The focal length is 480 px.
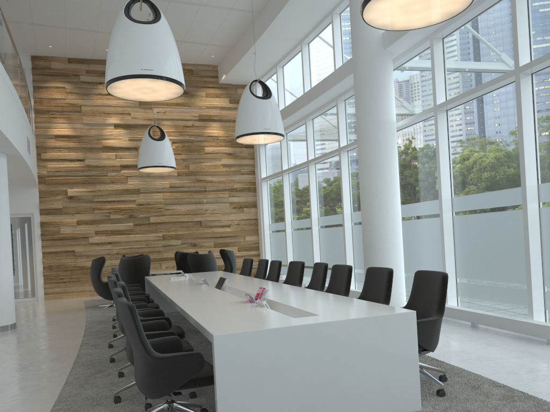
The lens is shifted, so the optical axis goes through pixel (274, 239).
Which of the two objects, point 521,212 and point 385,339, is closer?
point 385,339

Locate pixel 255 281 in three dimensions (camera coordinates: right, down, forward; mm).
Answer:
(-274, 601, 6655)

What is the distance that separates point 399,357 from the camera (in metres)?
3.42

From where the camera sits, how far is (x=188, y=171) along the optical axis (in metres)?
14.1

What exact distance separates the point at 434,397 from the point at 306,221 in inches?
343

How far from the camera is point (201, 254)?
10008 millimetres

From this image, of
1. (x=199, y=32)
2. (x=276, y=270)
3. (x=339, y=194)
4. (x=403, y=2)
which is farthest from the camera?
(x=199, y=32)

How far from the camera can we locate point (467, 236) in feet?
22.7

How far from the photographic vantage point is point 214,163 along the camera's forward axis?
14416 mm

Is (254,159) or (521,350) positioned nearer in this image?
(521,350)

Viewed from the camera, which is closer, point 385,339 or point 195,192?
point 385,339

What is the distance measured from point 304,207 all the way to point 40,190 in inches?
285

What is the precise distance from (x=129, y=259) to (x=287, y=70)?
22.3ft

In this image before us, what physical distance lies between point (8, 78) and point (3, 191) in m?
1.91

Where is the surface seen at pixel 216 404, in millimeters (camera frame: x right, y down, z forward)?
(-373, 1052, 3019)

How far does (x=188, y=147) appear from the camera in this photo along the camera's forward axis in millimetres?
14200

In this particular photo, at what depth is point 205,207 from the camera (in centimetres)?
1432

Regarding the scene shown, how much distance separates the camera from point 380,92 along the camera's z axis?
303 inches

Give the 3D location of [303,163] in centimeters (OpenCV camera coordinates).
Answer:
(72, -189, 1188)

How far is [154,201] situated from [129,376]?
9.61 metres

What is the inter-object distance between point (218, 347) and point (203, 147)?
472 inches

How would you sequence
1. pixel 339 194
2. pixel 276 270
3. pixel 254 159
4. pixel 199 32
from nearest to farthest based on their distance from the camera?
pixel 276 270
pixel 339 194
pixel 199 32
pixel 254 159

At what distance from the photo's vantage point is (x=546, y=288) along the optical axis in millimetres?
5641
